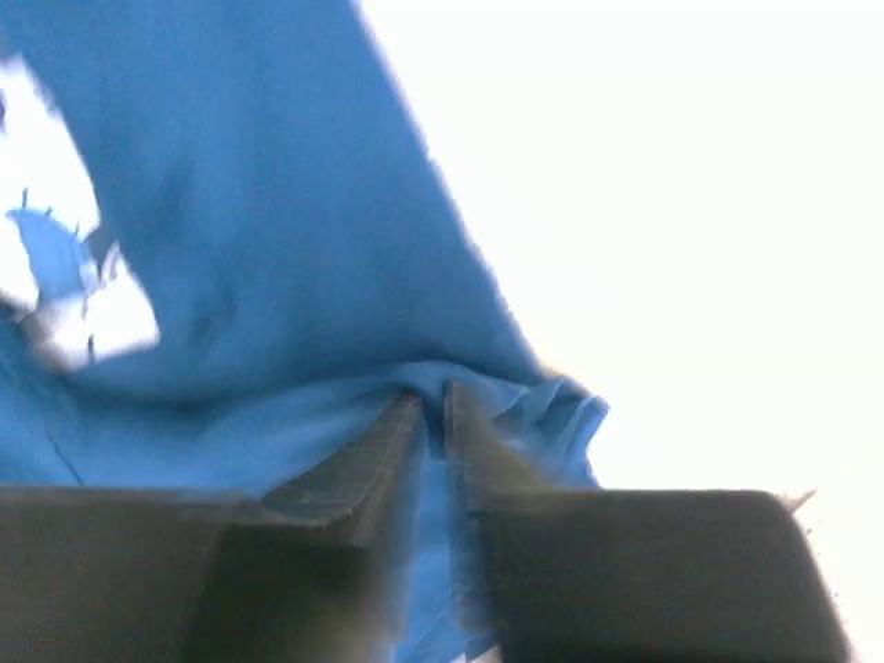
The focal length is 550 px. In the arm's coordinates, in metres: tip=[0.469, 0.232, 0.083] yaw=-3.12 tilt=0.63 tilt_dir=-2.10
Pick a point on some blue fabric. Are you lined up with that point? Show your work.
Blue fabric: at (274, 203)
Spot straight below the gripper: (384, 329)
Offset right in the image ≈ -0.034 m
Offset up in the image ≈ 0.048 m
Image right, in the arm's axes = (cos(yaw), sin(yaw)) = (cos(-3.12), sin(-3.12)) = (-1.000, -0.022)
Image up, in the arm's axes = (-sin(yaw), cos(yaw)) = (0.022, -1.000)
Move = offset right × image right + offset up × image up = -0.034 × (-1.000, -0.022) + 0.048 × (0.022, -1.000) = (0.035, -0.047) m
Target = tip + move = (0.469, 0.232) + (0.035, -0.047) = (0.504, 0.185) m
Length of the move = √(0.035² + (-0.047)²) = 0.059 m
Lined up (within 0.02 m)? 0.059 ≥ 0.02, so no
